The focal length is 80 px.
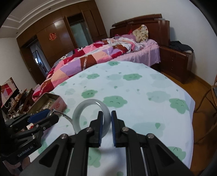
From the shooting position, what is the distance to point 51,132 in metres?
0.199

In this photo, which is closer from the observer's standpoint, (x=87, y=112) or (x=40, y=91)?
(x=87, y=112)

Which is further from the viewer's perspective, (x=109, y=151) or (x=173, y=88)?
(x=173, y=88)

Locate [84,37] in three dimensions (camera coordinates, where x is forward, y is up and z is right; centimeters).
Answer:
(324.3, 265.8, -102.5)

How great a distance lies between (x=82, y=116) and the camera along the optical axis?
225 millimetres

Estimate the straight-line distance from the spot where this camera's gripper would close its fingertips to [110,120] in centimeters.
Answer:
1.2

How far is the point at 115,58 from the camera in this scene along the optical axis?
3.115ft

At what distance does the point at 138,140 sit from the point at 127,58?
0.995 metres

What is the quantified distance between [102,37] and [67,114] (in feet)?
11.635

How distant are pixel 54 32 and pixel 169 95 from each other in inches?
141.70

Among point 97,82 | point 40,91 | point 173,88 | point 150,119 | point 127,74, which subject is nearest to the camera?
point 150,119

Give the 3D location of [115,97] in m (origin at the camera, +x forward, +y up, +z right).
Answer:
(0.241, -0.015, 0.029)

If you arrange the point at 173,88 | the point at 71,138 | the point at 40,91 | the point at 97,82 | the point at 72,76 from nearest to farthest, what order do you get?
the point at 71,138 < the point at 173,88 < the point at 97,82 < the point at 72,76 < the point at 40,91

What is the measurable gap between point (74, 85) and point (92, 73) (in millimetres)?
104

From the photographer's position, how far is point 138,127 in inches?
5.97

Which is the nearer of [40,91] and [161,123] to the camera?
[161,123]

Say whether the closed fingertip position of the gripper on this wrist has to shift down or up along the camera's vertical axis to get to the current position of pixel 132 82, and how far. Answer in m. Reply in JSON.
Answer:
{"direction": "up", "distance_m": 0.069}

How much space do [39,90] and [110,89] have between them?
3.164ft

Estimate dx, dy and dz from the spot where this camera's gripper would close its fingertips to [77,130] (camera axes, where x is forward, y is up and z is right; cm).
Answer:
(-0.6, -2.7, -4.9)

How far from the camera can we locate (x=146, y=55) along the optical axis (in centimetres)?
97.7

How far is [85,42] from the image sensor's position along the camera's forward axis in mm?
3409

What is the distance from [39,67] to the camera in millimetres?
3028

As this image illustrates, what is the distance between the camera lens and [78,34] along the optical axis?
3.051 m

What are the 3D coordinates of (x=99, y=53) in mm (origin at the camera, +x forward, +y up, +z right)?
(962, 494, -81)

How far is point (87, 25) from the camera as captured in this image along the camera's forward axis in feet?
7.575

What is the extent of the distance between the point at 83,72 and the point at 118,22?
2.345 metres

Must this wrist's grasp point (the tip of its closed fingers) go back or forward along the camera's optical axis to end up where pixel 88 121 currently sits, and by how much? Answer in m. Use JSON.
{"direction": "forward", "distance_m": 0.077}
